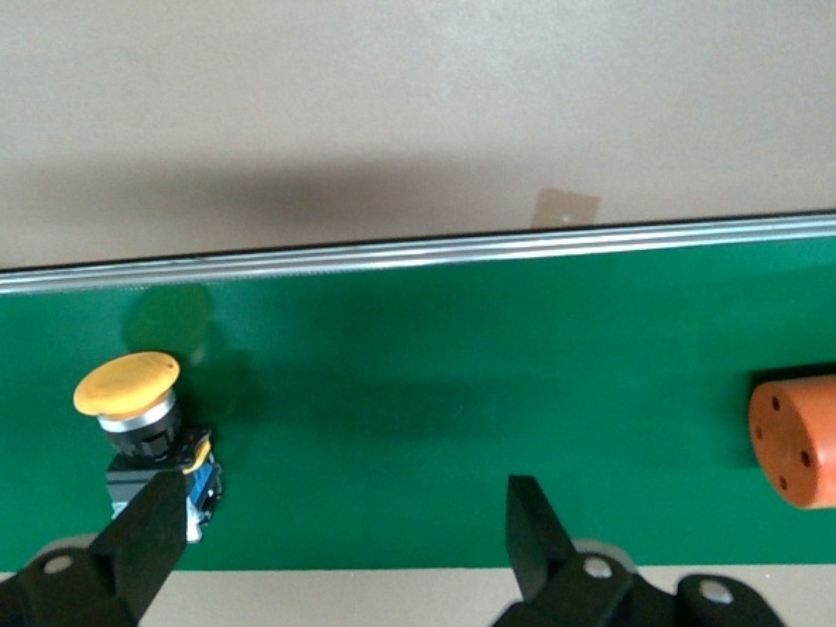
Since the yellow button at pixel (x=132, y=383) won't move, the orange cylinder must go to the left in the image to meet it.
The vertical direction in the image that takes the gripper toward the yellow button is up.
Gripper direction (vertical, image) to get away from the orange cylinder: down.
